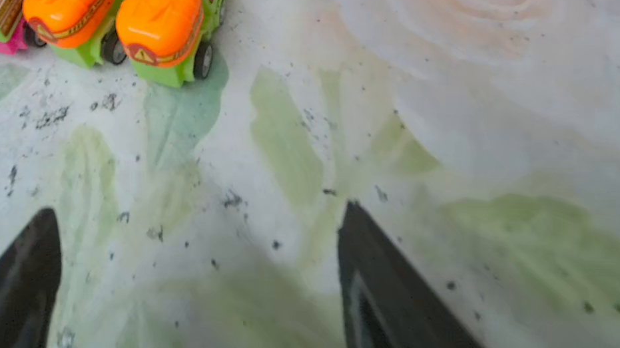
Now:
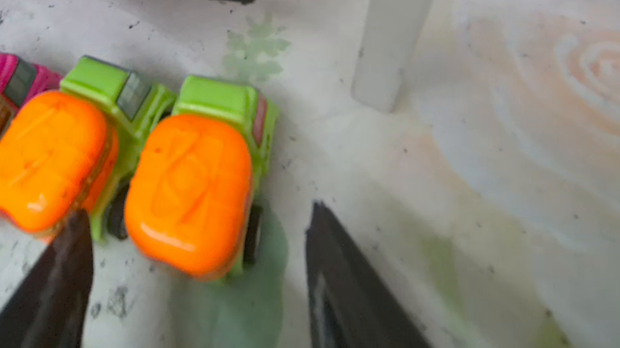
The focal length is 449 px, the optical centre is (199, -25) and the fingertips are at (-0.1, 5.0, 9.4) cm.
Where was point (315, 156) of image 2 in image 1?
[255, 22]
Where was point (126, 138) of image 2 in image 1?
out of view
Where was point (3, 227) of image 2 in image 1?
[31, 58]
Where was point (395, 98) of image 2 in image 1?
out of view
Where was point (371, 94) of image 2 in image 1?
out of view
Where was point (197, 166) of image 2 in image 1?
out of view
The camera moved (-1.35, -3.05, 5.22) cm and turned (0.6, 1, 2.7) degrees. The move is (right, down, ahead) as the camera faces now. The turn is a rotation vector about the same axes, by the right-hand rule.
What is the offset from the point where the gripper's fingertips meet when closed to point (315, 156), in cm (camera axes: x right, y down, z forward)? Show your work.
Same point in image 1: (255, 22)
Lens distortion: small
Corrected for the turn = (255, 22) rotated by (-0.6, -1, -2.7) degrees = (249, 24)
Disparity in y = 24 - 156 = -132 px
Pixels from centre = 24 - (-25) = 49 px
Depth = (focal length × move down - pixels from centre × move ahead) / disparity = (449 × (-3.05) - 49 × 5.22) / (-132) = (-1369.45 - 255.78) / (-132) = -1625.23 / (-132) = 12.3 cm
Right of the camera ≈ 3.2 cm
Down from the camera ≈ 4.6 cm
Offset = (right, down, depth) - fingertips = (3.2, 4.6, 12.3) - (-0.1, 5.0, 9.4) = (3.3, -0.4, 2.9) cm
Between the fingers? no
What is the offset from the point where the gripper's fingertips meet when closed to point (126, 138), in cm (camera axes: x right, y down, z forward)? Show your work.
Same point in image 1: out of view, so can't triangulate
Estimated depth ≈ 12.1 cm
Right of the camera ≈ -2.0 cm
Down from the camera ≈ 4.1 cm
Offset = (right, down, depth) - fingertips = (-2.0, 4.1, 12.1) - (-0.1, 5.0, 9.4) = (-1.9, -0.9, 2.7) cm
Between the fingers? no
